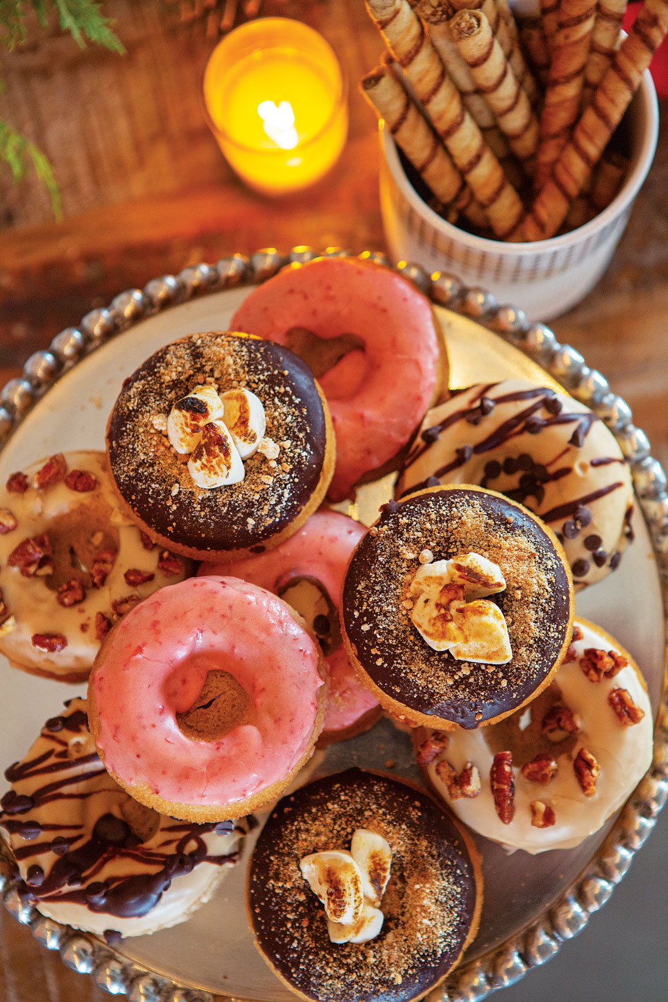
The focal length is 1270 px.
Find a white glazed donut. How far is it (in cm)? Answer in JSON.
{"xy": [535, 742], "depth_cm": 45.8}
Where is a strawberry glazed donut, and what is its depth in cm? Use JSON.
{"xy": [206, 699], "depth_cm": 42.4}
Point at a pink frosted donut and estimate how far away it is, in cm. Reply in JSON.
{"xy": [367, 372], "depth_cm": 46.9}
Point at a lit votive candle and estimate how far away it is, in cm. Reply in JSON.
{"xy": [276, 103], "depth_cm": 52.8}
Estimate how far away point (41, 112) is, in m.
0.553
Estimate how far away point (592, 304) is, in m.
0.537
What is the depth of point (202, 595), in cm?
41.3
